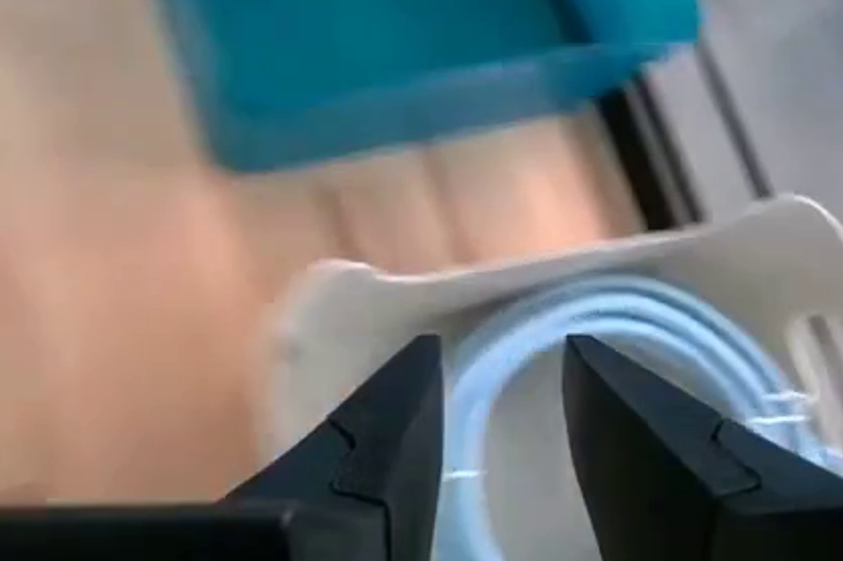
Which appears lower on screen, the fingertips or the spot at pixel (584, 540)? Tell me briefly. The spot at pixel (584, 540) is lower in the camera image.
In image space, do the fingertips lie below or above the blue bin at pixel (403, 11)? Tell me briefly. The fingertips appear below the blue bin at pixel (403, 11) in the photo.
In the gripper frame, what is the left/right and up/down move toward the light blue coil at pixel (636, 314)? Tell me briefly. Shift 5.2 cm right and 4.2 cm down.
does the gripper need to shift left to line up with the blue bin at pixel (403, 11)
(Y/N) Y
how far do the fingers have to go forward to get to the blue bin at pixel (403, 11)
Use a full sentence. Looking down the gripper's axis, the fingertips are behind the blue bin at pixel (403, 11) by 19.2 cm.
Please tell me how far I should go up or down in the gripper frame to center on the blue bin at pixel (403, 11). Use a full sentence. The end-effector-frame vertical offset from the gripper line to the blue bin at pixel (403, 11) comes out to 5.2 cm up.
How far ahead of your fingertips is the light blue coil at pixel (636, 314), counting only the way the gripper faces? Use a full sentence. The forward distance from the fingertips along the gripper's pointing direction to the light blue coil at pixel (636, 314) is 10.1 cm.
